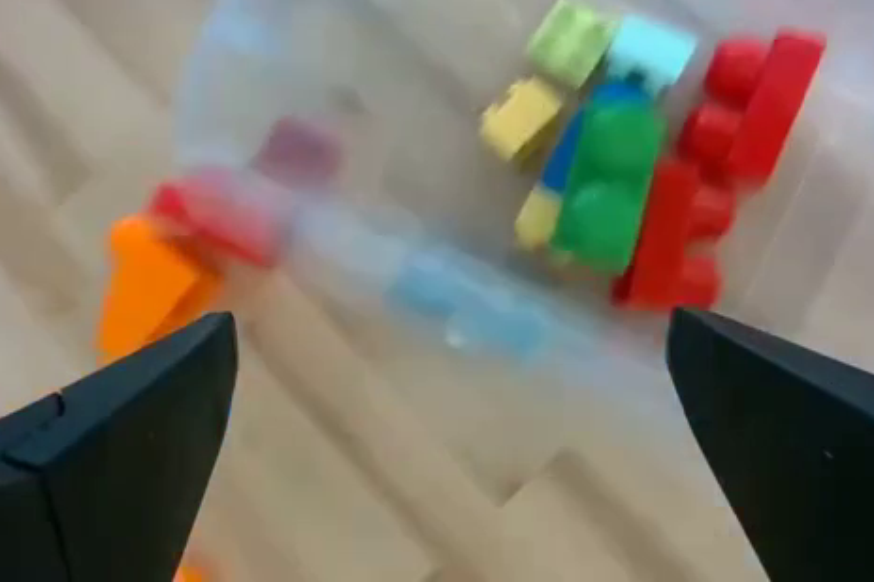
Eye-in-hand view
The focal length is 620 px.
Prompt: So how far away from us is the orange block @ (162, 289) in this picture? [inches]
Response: 11.8 in.

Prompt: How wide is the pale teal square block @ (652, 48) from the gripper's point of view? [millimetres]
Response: 32 mm.

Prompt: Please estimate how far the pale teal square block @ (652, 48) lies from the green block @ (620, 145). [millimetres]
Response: 48 mm.

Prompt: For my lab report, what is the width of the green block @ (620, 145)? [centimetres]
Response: 3.3 cm.

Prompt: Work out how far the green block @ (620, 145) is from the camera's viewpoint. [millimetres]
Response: 253 mm.

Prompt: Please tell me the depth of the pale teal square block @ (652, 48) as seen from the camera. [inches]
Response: 10.4 in.

